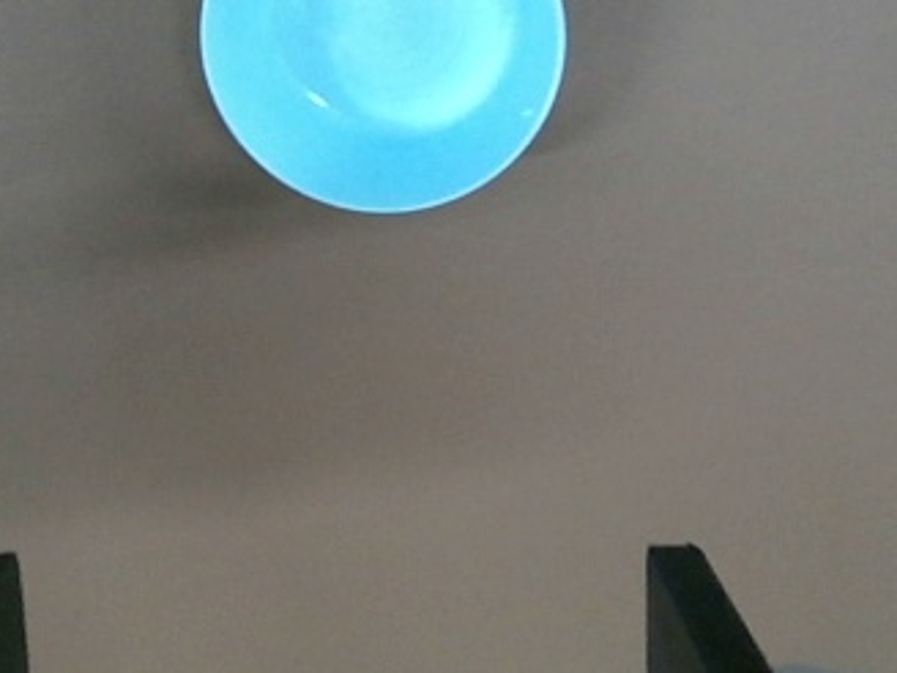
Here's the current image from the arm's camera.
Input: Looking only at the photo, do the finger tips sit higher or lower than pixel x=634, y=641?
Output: Higher
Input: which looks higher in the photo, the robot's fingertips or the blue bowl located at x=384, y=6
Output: The blue bowl located at x=384, y=6
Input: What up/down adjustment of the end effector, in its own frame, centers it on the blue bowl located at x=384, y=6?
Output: 9.7 cm up
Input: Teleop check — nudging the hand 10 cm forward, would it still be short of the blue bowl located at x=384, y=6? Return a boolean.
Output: True
